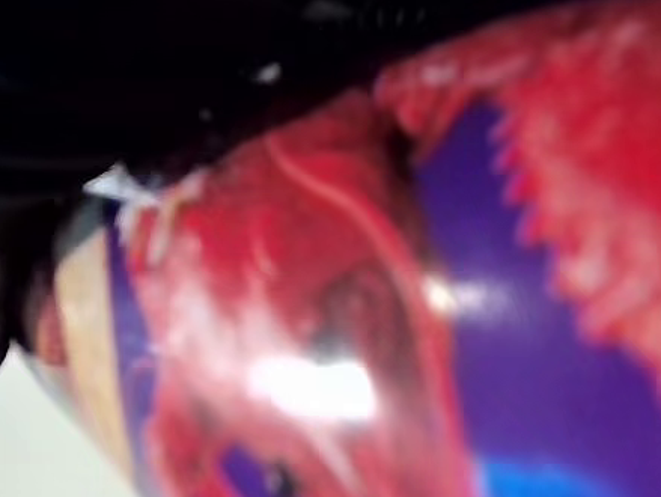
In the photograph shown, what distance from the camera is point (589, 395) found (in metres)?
0.05

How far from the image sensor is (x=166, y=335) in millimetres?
86

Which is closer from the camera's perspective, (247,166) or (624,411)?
(624,411)

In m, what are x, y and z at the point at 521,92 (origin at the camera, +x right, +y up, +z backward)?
(0.028, 0.023, -0.066)

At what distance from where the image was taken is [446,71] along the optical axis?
7.1 centimetres

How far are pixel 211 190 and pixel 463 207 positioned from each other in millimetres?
49

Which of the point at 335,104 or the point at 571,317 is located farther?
the point at 335,104

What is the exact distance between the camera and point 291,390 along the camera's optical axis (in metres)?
0.07

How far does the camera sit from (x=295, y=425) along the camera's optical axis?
0.230 feet

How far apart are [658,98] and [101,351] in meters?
0.11

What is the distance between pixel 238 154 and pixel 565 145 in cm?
5.7

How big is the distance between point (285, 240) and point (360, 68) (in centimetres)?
3.4

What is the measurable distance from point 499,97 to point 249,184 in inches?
1.78

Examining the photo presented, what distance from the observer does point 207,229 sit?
8.7 cm

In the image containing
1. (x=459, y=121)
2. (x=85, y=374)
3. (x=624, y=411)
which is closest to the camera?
(x=624, y=411)

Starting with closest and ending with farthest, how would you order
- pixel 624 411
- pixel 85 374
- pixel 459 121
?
pixel 624 411
pixel 459 121
pixel 85 374

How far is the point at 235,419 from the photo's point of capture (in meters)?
0.08

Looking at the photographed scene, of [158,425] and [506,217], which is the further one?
[158,425]

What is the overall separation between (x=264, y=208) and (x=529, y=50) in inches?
1.90

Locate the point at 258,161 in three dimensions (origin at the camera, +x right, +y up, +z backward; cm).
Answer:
(-1.3, 1.6, -8.6)

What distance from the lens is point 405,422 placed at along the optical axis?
6.2 centimetres

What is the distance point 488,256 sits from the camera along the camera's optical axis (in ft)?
0.20

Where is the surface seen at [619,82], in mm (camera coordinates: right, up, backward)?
(39, 22, -60)
